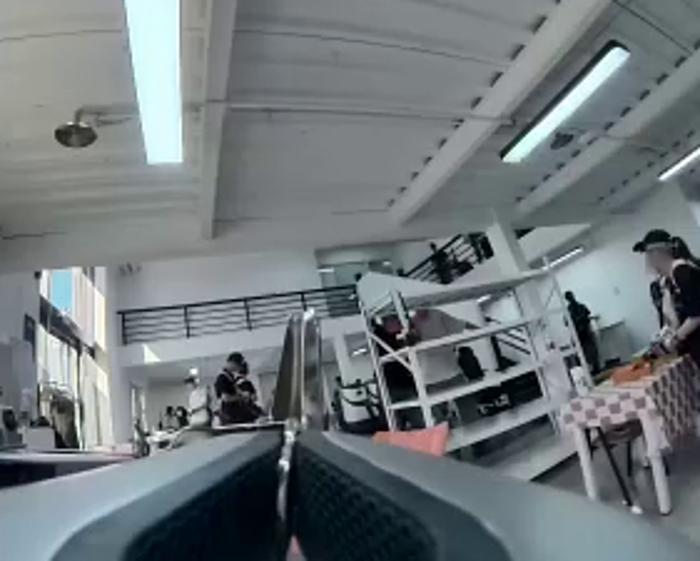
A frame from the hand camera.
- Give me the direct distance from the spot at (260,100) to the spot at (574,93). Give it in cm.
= 195.8
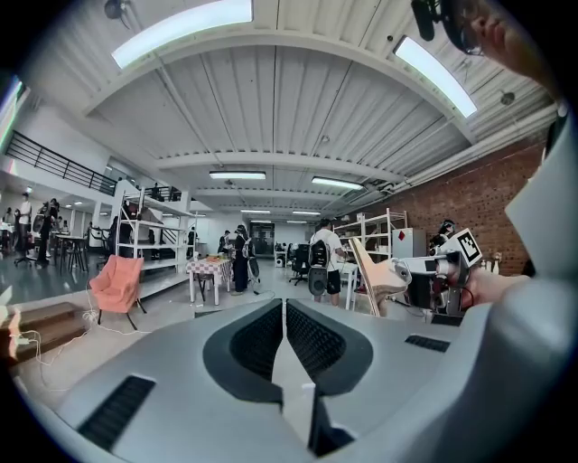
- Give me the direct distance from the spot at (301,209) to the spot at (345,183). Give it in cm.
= 258.6
